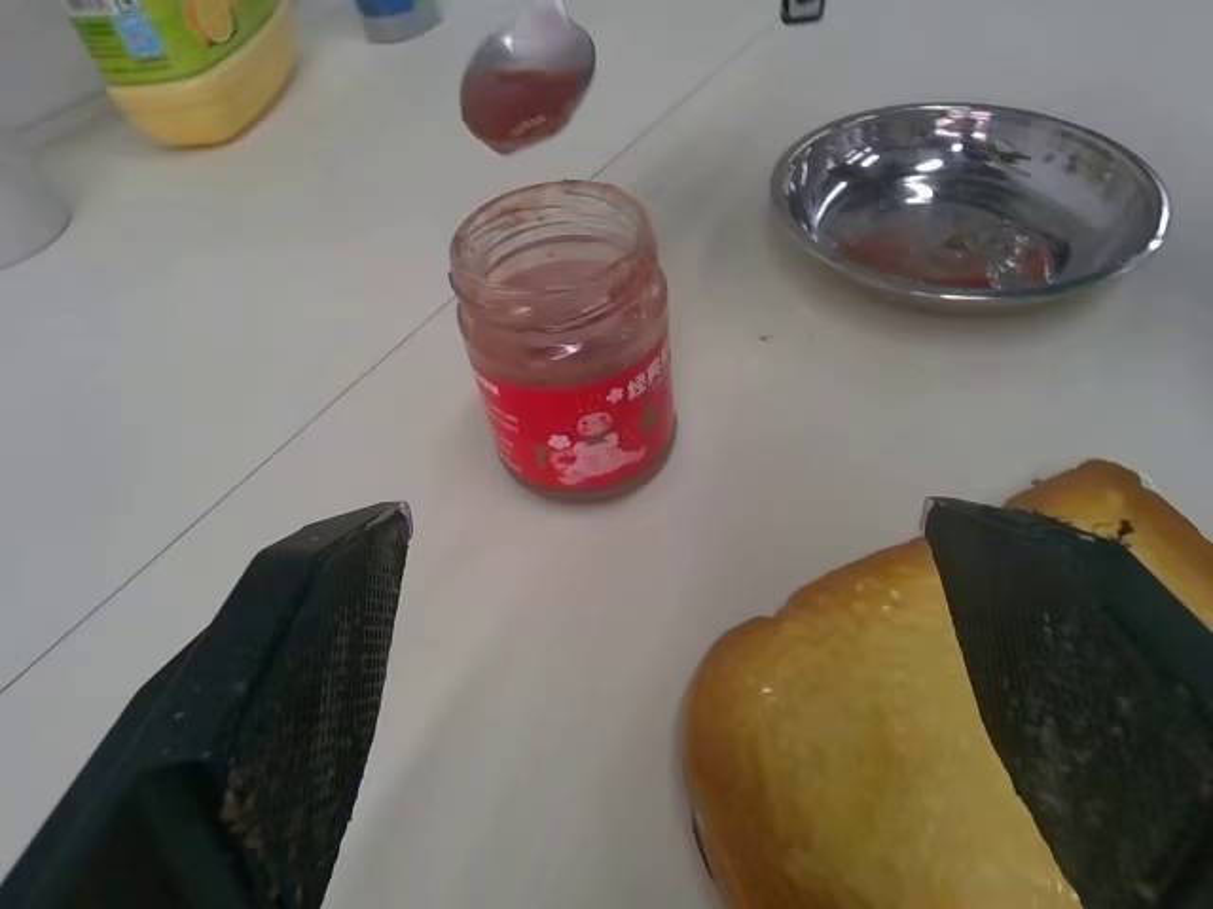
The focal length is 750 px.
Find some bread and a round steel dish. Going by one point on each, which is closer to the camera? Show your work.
Bread: at (848, 777), depth: about 15.1 cm
Round steel dish: at (954, 207), depth: about 30.9 cm
Compare the depths: 15.1 < 30.9
Answer: bread
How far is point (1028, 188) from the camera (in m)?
0.304
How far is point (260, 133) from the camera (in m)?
0.441
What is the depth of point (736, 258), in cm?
30.7
